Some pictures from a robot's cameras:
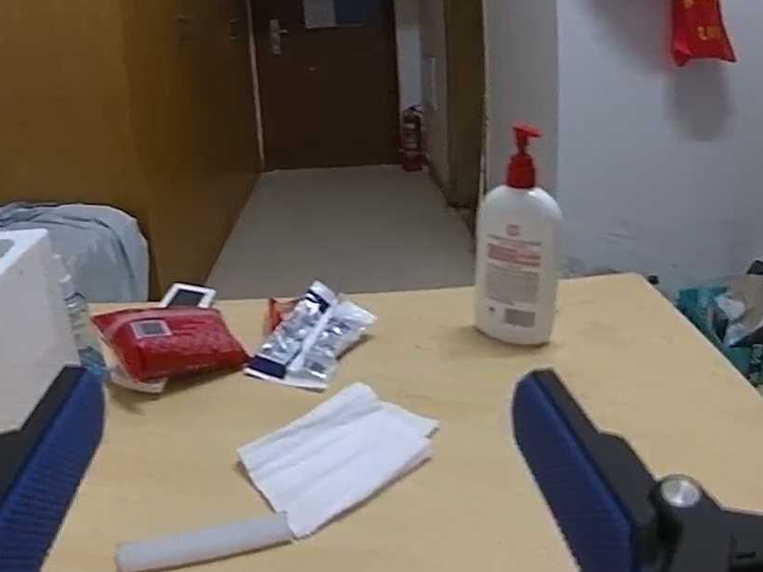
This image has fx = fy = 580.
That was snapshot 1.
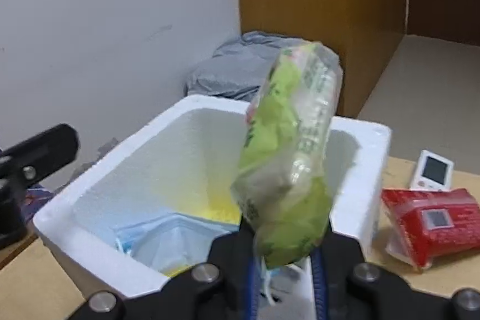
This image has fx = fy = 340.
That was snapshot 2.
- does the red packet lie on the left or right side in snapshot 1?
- Left.
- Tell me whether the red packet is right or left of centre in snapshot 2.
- Right.
